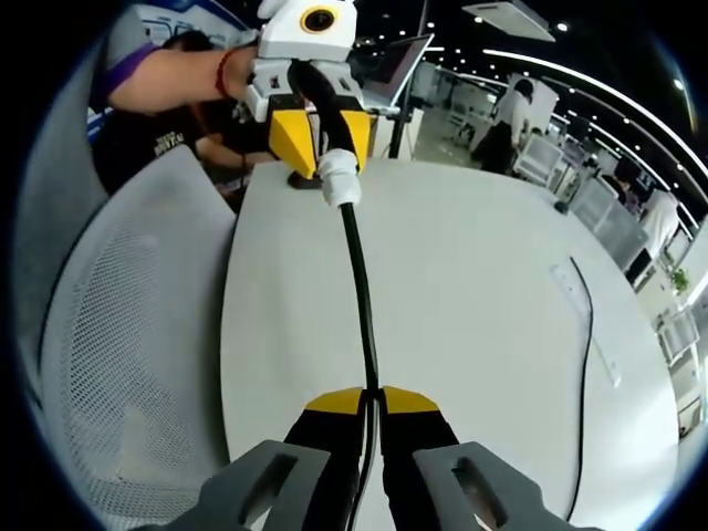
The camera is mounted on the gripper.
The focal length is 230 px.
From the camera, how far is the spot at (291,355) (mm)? I'd say 220 mm.
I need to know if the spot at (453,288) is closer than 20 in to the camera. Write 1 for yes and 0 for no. 1
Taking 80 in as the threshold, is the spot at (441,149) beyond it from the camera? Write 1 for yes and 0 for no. 1
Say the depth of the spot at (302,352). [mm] The spot at (302,352) sits about 224 mm away.
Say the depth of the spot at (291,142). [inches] 4.3 in, roughly.
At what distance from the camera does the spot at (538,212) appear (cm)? That's 56.7 cm.
